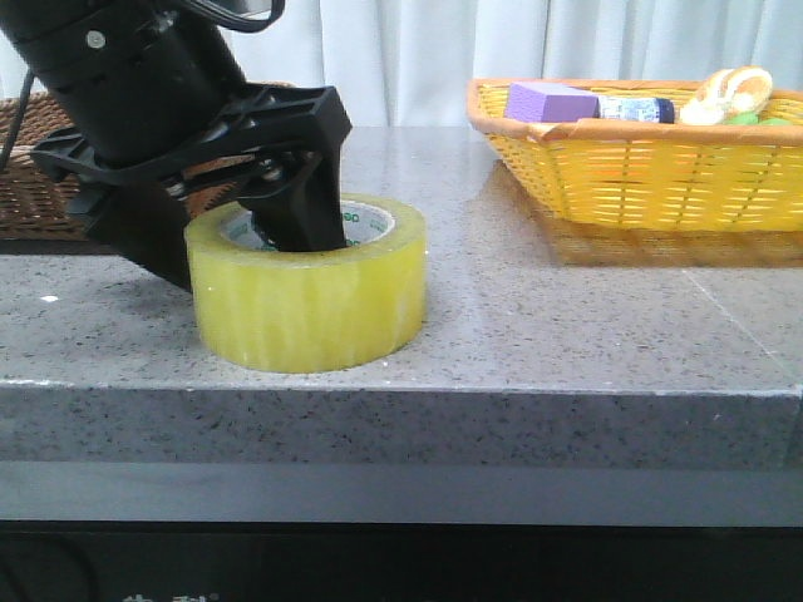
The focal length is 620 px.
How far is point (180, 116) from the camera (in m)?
0.233
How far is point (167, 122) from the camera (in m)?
0.231
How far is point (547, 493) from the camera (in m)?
0.296
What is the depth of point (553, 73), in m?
0.806
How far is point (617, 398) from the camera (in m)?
0.250
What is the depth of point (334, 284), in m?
0.247
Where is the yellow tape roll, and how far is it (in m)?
(257, 305), 0.248 m
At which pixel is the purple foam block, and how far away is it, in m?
(526, 102), 0.581 m
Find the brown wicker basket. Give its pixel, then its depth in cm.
(34, 202), 38.0 cm
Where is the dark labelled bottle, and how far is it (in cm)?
(629, 108), 63.7 cm
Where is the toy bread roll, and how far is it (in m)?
(730, 92), 0.566 m
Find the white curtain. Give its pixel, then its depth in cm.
(397, 63), 83.6 cm
